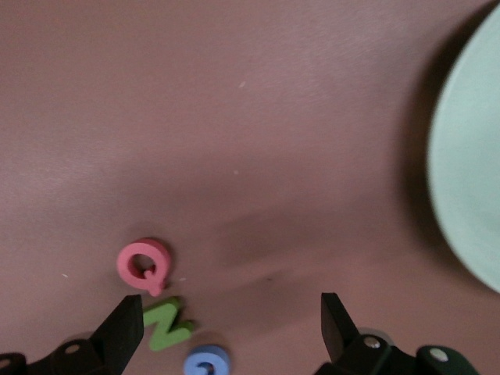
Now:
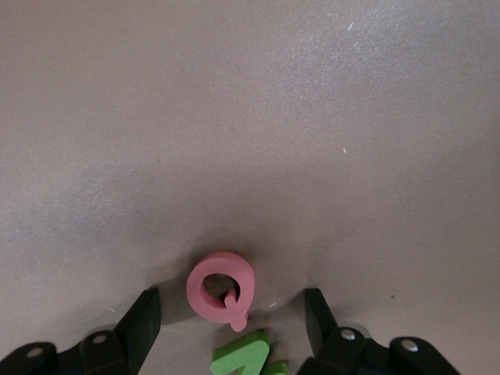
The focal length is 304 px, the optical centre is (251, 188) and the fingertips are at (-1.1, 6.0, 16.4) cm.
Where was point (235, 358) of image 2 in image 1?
[151, 315]
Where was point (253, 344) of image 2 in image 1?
[164, 306]
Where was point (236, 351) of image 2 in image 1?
[151, 310]
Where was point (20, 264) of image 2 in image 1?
out of view
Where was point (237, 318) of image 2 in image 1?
[153, 287]
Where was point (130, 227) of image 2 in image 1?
[80, 217]
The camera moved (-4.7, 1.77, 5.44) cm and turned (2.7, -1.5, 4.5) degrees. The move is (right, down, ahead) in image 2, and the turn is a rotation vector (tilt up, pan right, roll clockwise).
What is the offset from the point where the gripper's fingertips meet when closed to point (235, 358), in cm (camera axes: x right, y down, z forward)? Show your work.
In image 1: (151, 315)
Lens distortion: small
With the camera's turn undone = (151, 315) rotated by (-2.7, 1.5, -4.5) degrees = (169, 338)
Shift in x = 169 - 235 = -66 px
Pixels from centre = 169 - 251 = -82 px
Depth = (focal length * move right - pixels from centre * move ahead) / shift = (304 * (-4.7) - (-82) * 5.44) / (-66) = (-1428.8 - (-446.08)) / (-66) = -982.72 / (-66) = 14.9 cm
Right of the camera = (x - centre x) * depth / focal length = (235 - 251) * 14.9 / 304 = -0.8 cm
Down from the camera = (y - centre y) * depth / focal length = (358 - 188) * 14.9 / 304 = 8.3 cm
From the fingertips = (right, down, depth) - fingertips = (-0.8, 8.3, 14.9) - (-1.1, 6.0, 16.4) = (0.3, 2.3, -1.5) cm
Between the fingers? no
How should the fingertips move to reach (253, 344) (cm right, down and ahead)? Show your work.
In image 1: (164, 306)
Lens distortion: small
With the camera's turn undone = (164, 306) rotated by (-2.7, 1.5, -4.5) degrees = (181, 328)
Shift in x = 181 - 253 = -72 px
Pixels from centre = 181 - 251 = -70 px
Depth = (focal length * move right - pixels from centre * move ahead) / shift = (304 * (-4.7) - (-70) * 5.44) / (-72) = (-1428.8 - (-380.8)) / (-72) = -1048 / (-72) = 14.6 cm
Right of the camera = (x - centre x) * depth / focal length = (253 - 251) * 14.6 / 304 = 0.1 cm
Down from the camera = (y - centre y) * depth / focal length = (344 - 188) * 14.6 / 304 = 7.5 cm
From the fingertips = (right, down, depth) - fingertips = (0.1, 7.5, 14.6) - (-1.1, 6.0, 16.4) = (1.2, 1.5, -1.8) cm
Between the fingers? maybe
